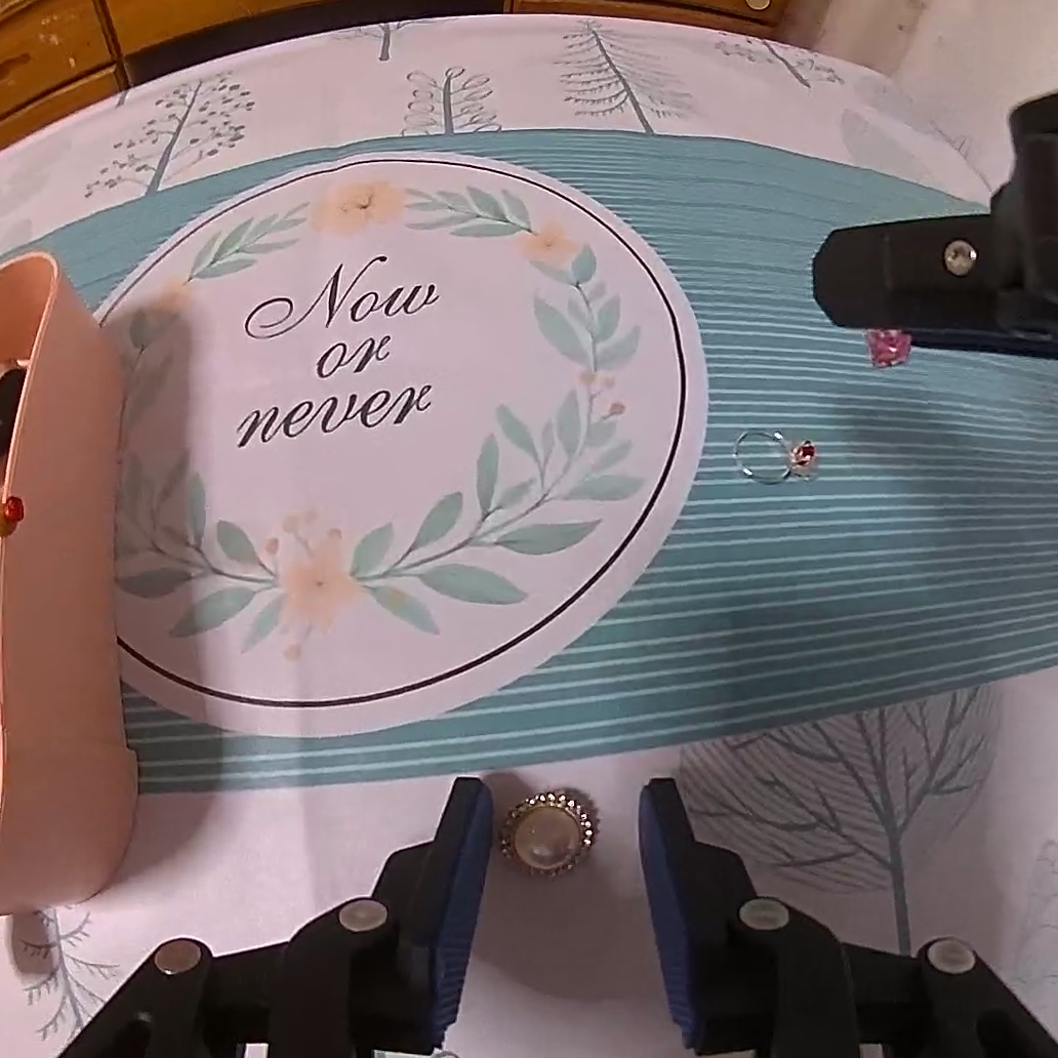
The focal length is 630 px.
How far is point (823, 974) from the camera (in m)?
0.063
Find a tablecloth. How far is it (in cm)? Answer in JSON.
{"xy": [890, 596], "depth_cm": 15.3}
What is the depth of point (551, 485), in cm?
15.0
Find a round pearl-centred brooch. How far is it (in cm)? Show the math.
Location: (546, 835)
Edges: (505, 816), (592, 845)
Apparent span = sqrt((592 - 505)^2 + (845 - 816)^2) = 92 px
Physical span ≈ 2.0 cm
Depth = focal length * physical span / apparent span = 630 * 2.0 / 92 = 13.7 cm
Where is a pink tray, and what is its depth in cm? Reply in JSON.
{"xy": [71, 492], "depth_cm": 11.4}
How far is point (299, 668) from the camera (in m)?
0.133
